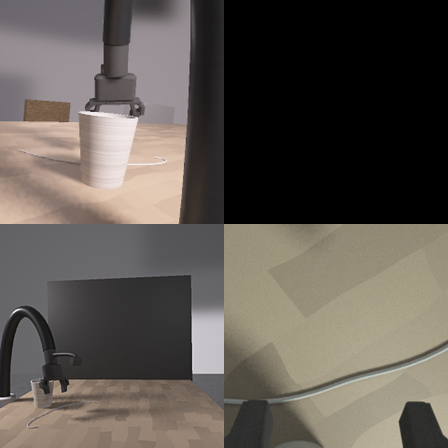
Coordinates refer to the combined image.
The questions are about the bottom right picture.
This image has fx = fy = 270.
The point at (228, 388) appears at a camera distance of 198 millimeters.
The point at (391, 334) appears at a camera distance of 197 millimeters.
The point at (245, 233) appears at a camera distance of 159 millimeters.
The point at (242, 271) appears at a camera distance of 167 millimeters.
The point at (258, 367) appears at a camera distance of 194 millimeters.
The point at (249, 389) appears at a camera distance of 200 millimeters.
